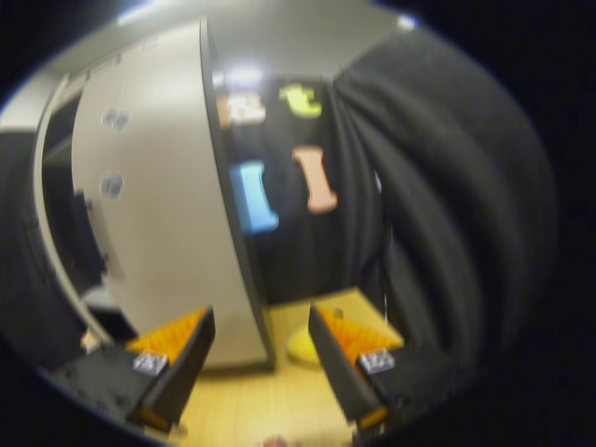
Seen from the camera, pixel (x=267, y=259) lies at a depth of 30.4 inches.
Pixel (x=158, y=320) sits 9.5 inches from the camera.
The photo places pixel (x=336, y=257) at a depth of 37.2 inches.
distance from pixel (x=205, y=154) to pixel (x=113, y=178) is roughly 5.4 inches
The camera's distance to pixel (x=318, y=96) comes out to 38.2 inches.
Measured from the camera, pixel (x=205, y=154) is 8.9 inches away.
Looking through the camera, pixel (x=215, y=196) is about 9.5 inches away.
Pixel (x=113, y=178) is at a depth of 6.7 inches.
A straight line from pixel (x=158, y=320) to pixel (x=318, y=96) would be 53.0 inches long.
